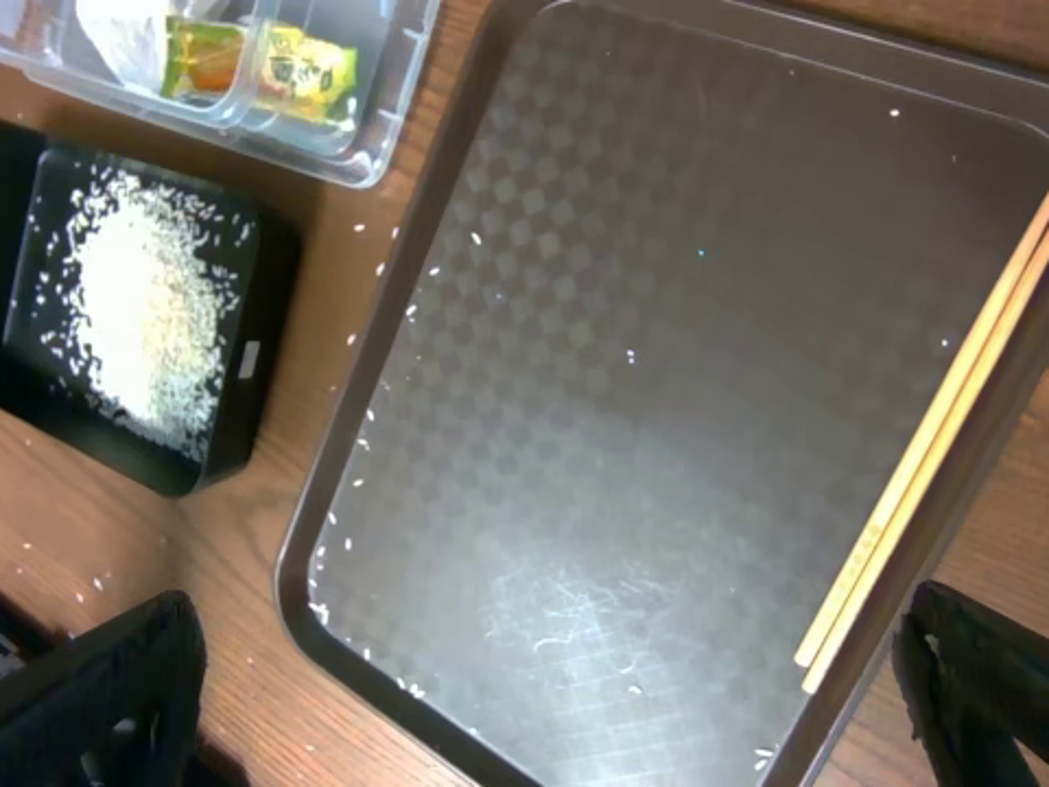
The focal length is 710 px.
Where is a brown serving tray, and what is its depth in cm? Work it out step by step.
Location: (735, 182)
Edge pixels: (386, 285), (964, 505)
Apparent span = sqrt((964 - 386)^2 + (505 - 285)^2) = 618 px
Real span ≈ 30.6 cm
Distance = focal length * real span / apparent span = 710 * 30.6 / 618 = 35.2 cm
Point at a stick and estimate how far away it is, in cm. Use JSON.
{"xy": [960, 370], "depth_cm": 30.0}
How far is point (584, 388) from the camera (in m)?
0.363
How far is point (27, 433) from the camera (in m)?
0.526
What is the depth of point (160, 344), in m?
0.469
